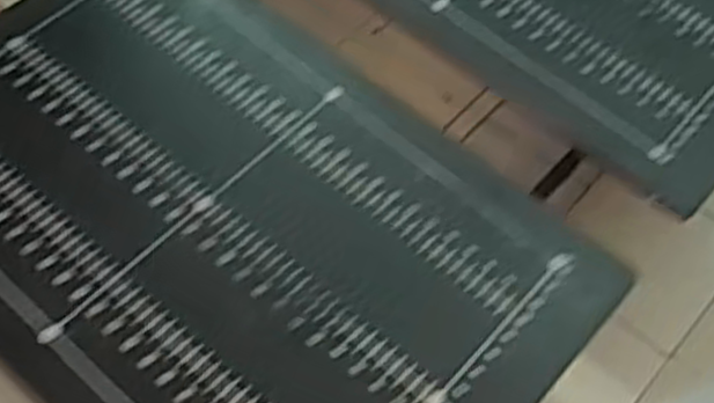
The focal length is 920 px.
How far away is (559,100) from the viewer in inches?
34.17

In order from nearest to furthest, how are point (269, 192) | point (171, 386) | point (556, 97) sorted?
point (171, 386) → point (269, 192) → point (556, 97)

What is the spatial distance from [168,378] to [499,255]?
0.932ft

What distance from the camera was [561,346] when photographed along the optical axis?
2.405 ft

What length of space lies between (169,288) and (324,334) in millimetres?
130

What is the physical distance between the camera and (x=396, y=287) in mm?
742

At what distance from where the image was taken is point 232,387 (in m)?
0.693

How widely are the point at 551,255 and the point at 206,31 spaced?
1.271 feet

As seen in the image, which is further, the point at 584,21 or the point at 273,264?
the point at 584,21

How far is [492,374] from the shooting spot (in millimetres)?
711

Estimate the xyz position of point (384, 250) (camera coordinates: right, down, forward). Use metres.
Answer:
(0.023, 0.041, 0.761)

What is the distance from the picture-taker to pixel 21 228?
30.03 inches

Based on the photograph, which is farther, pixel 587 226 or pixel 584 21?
pixel 587 226

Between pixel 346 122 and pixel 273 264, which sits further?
pixel 346 122

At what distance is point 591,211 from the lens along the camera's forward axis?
68.23 inches

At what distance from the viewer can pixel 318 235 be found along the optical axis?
2.516ft

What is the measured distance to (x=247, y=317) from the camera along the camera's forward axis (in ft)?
2.384

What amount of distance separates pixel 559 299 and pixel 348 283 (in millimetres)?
171

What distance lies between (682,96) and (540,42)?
143mm

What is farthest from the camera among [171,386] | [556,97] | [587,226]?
[587,226]

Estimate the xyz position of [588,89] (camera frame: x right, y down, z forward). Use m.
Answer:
(0.219, -0.105, 0.870)

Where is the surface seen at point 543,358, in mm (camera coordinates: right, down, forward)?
(147, 124, 725)

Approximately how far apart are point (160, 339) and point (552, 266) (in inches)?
12.67
